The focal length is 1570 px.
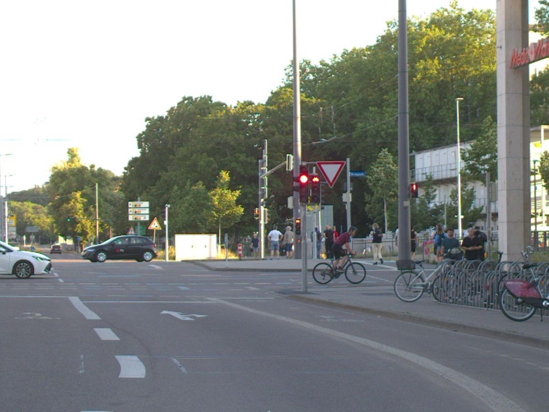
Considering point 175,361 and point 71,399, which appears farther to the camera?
point 175,361

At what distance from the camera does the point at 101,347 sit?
1937 centimetres

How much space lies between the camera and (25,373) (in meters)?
15.4

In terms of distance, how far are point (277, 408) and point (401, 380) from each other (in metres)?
2.86

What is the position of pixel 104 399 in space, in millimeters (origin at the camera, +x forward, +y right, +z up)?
(13202, -1430, -1611)

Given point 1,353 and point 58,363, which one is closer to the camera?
point 58,363

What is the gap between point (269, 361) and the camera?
1759cm

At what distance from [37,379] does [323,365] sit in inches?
136

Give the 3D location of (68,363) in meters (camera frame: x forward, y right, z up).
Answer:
(16.89, -2.21, -1.68)

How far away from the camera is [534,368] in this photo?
17.2 m

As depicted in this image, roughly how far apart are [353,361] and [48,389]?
4.85 metres

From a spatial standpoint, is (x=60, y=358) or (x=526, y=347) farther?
(x=526, y=347)

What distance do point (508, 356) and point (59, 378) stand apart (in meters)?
6.19

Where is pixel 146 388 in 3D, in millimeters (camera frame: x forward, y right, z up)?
(14206, -1160, -1635)

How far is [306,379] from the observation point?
1536cm

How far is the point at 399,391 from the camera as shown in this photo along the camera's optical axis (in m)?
14.2

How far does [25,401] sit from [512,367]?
635 centimetres

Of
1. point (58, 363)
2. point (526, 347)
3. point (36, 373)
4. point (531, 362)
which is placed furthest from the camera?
point (526, 347)

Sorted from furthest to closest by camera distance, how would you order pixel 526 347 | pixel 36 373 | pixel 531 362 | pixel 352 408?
pixel 526 347
pixel 531 362
pixel 36 373
pixel 352 408

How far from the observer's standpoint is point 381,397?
13.6m

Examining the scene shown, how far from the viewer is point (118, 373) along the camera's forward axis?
51.5 feet

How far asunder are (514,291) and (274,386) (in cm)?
1223

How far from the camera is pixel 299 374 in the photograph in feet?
52.2
